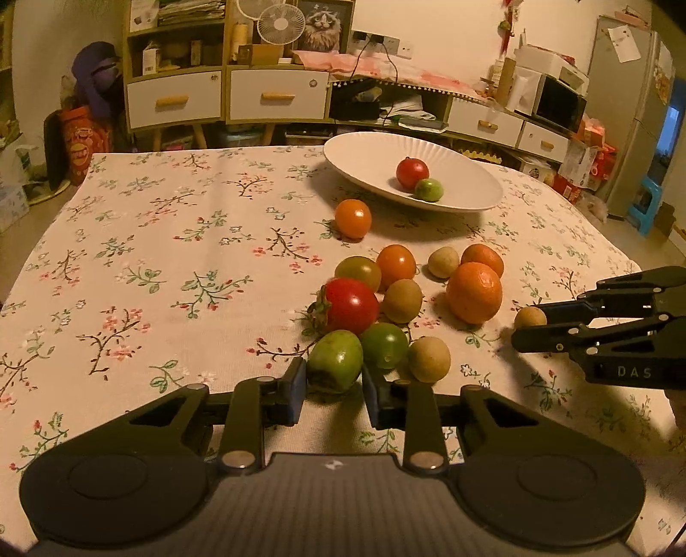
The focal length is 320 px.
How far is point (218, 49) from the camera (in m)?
0.87
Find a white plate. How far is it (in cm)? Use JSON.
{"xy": [369, 158], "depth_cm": 37.4}
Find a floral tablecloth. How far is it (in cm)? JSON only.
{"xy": [150, 265], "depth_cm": 21.7}
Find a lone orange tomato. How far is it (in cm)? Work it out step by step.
Position in the image: (353, 218)
Opposite edges: (334, 219), (371, 221)
Size in the image = sqrt((371 - 334)**2 + (221 - 219)**2) = 37 px
True size ~ 3.2 cm
Distance = focal length * true size / size in the image = 320 * 3.2 / 37 = 27.7 cm
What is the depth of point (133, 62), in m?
0.76
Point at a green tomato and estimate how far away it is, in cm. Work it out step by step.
Position in the image: (335, 360)
Opposite edges: (335, 331), (335, 394)
Size in the image = 394 - 331 = 63 px
True size ~ 3.1 cm
Distance = focal length * true size / size in the image = 320 * 3.1 / 63 = 15.7 cm
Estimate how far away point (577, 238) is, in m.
0.34
